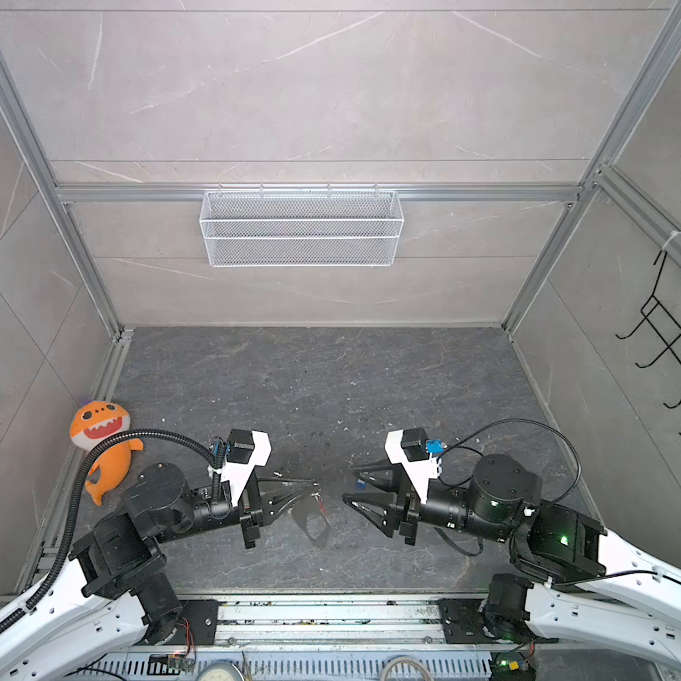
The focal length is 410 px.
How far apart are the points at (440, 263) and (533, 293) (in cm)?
28.6
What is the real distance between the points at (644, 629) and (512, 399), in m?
0.605
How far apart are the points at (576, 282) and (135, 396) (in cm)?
113.3
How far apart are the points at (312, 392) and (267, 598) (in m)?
0.485
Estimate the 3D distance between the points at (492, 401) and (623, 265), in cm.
40.6
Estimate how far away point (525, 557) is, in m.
0.471
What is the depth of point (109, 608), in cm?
61.6
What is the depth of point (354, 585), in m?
0.795
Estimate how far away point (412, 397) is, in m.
1.072
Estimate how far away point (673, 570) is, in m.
0.455
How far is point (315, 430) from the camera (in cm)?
100.7
